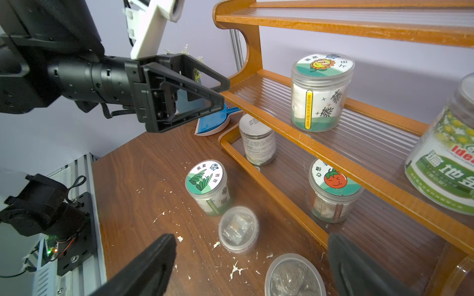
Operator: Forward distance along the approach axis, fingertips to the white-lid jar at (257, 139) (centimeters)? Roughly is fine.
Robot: 28 centimeters
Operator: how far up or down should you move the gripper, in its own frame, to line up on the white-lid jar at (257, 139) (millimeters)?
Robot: down 63 millimeters
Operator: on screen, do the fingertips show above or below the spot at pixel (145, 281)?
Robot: above
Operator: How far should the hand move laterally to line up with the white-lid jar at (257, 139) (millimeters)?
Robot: right 35 millimeters
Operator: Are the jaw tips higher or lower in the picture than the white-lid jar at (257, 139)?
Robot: lower
